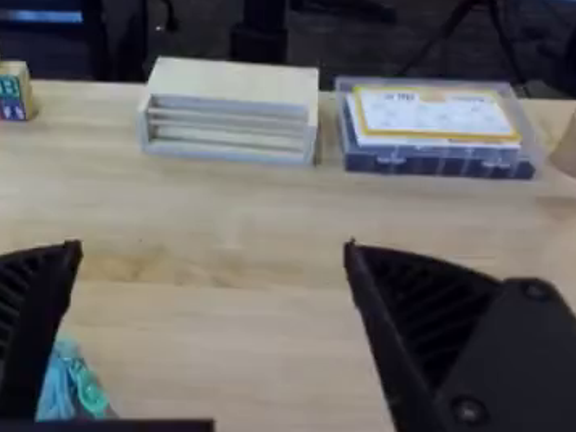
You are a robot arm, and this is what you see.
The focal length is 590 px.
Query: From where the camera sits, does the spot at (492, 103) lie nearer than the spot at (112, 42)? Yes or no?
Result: Yes.
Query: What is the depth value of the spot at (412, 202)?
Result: 60.1 cm.
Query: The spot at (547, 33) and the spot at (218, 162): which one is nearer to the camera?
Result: The spot at (218, 162).
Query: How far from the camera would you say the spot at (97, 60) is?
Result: 149.7 cm.
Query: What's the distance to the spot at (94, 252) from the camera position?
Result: 50.8 cm.
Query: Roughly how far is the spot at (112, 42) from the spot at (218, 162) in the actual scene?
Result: 117.1 cm.
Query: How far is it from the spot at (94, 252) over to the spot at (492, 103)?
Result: 44.5 cm.
